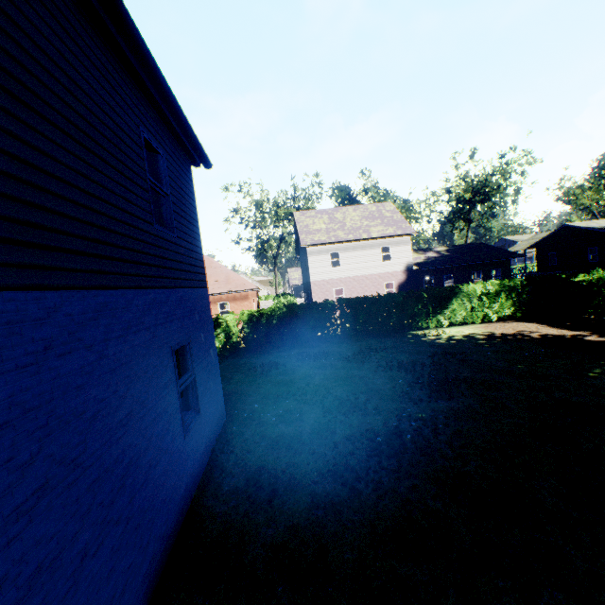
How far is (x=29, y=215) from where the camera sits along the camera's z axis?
93.3 inches

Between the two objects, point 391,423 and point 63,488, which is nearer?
point 63,488

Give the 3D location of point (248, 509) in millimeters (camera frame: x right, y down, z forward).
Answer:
(-829, 3164, 4613)

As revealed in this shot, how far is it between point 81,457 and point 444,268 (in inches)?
1258

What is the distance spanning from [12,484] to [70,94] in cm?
352

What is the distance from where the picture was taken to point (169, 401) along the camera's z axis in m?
4.59

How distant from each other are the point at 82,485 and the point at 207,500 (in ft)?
9.55

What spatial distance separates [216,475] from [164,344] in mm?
2773

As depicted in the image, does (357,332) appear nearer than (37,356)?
No

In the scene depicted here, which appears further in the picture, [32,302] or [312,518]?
[312,518]

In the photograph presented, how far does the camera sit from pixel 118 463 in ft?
10.2

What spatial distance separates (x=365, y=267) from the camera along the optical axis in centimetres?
2931

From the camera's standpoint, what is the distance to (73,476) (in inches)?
97.7

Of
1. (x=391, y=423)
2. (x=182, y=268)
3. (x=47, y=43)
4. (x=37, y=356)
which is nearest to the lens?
(x=37, y=356)

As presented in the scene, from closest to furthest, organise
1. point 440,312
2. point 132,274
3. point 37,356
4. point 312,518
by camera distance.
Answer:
point 37,356, point 132,274, point 312,518, point 440,312

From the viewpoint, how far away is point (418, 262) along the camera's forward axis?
98.9 feet

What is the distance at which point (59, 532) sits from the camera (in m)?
2.28

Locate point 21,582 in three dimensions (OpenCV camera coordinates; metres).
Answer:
(-1.80, 1.79, 1.94)

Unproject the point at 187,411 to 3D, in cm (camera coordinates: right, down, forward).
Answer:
(-299, 285, 789)

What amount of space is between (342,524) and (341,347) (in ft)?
35.9

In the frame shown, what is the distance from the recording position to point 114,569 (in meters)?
2.86

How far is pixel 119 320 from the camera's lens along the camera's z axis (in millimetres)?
3471

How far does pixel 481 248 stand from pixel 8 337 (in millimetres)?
38059
